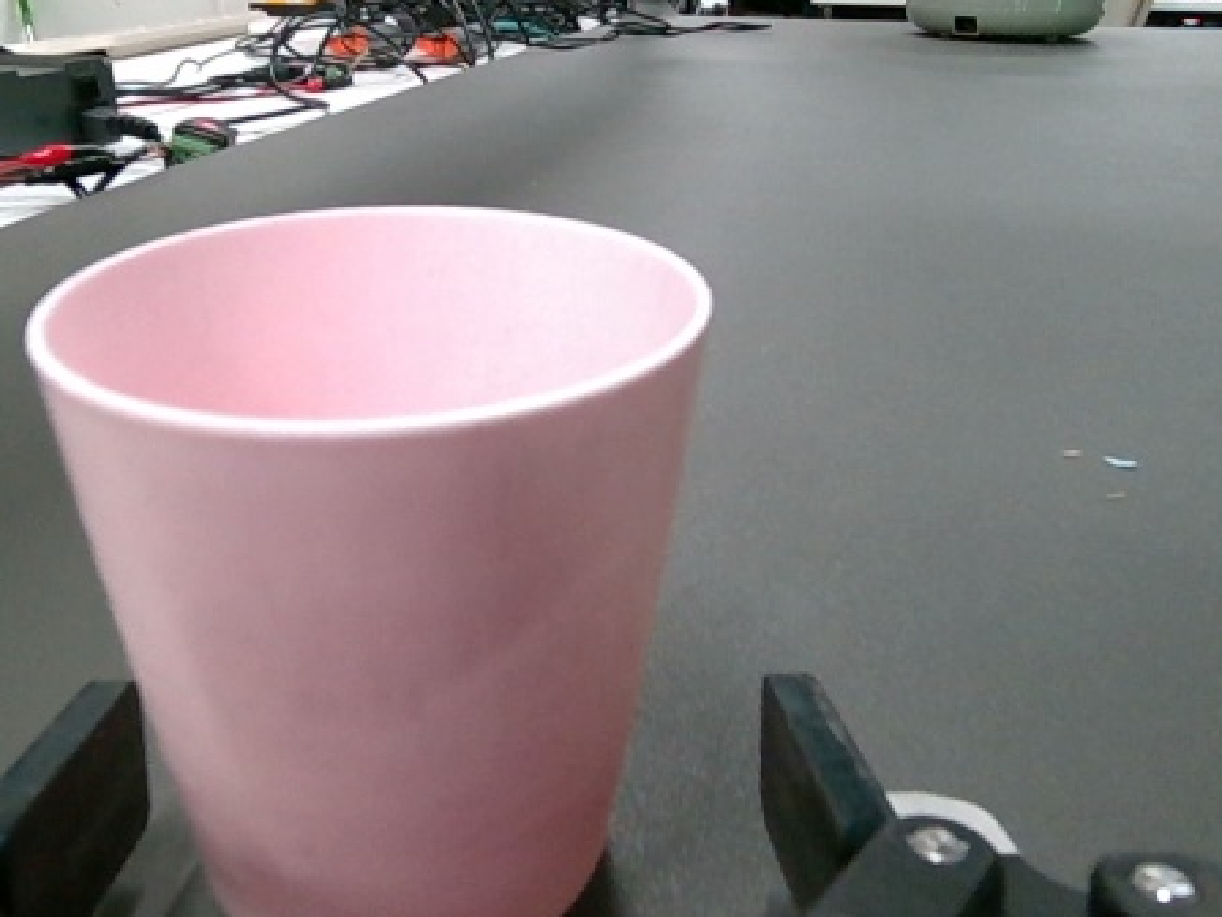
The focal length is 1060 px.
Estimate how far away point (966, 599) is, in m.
0.20
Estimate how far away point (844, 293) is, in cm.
38.0
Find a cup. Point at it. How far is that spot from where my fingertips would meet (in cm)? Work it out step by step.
Where the fingertips would meet: pixel (460, 749), depth: about 16.4 cm
Cup: pixel (375, 440), depth: about 8.8 cm
Ahead = object depth - fingertip depth = 8.8 - 16.4 = -7.6 cm
Right of the fingertips: about -0.2 cm
Down from the fingertips: about -5.5 cm
Distance = sqrt(ahead^2 + right^2 + down^2) = sqrt((-7.6)^2 + (-0.2)^2 + (-5.5)^2) = 9.4 cm
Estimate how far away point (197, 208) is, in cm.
50.4
